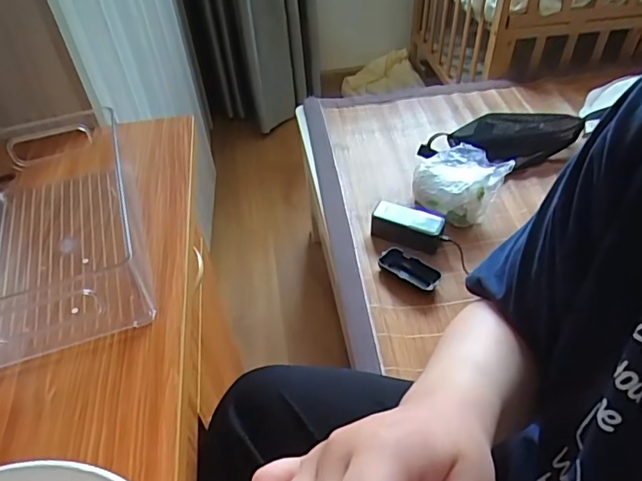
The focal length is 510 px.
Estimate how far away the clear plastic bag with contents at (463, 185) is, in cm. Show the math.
Edge pixels: (476, 147), (438, 213)
True span ≈ 14.6 cm
Apparent span = √((476 − 438)² + (213 − 147)²) = 76 px
Depth = focal length × true span / apparent span = 510 × 14.6 / 76 = 98.0 cm
